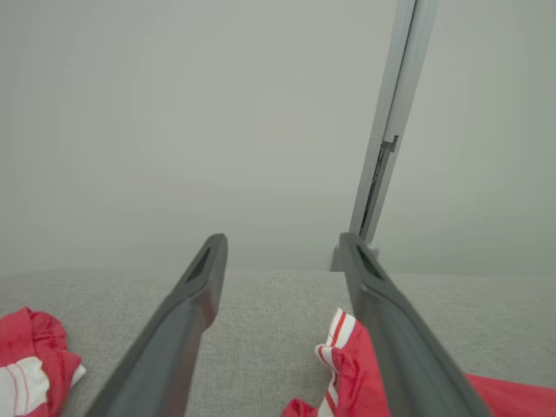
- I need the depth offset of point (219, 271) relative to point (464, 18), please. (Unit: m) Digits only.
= -0.419
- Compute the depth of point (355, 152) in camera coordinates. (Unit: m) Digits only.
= 0.608
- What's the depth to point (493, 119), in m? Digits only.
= 0.587
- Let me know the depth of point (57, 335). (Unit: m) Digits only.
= 0.223
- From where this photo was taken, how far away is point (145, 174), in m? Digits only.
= 0.603
